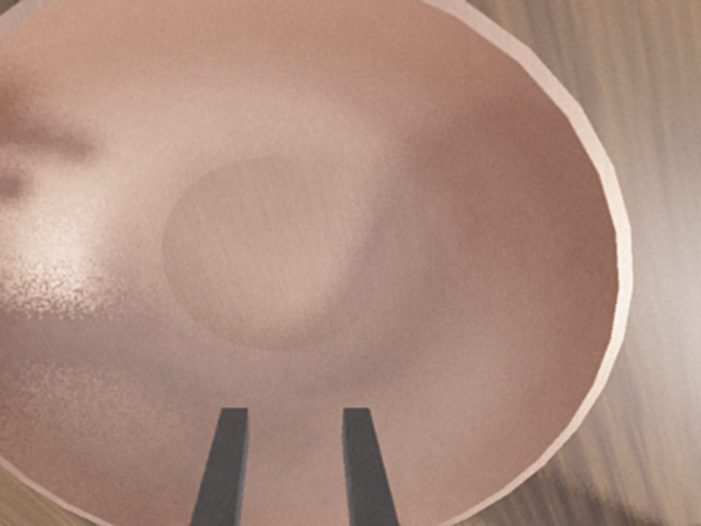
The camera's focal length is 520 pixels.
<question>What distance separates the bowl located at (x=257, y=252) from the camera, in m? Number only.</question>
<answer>0.183</answer>
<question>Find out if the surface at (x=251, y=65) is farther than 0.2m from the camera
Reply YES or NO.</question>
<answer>NO</answer>
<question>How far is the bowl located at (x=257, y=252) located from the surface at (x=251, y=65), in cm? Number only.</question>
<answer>6.6</answer>
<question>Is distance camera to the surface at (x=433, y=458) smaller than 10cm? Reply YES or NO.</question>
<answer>NO</answer>
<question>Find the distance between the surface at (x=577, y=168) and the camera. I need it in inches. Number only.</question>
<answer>5.0</answer>
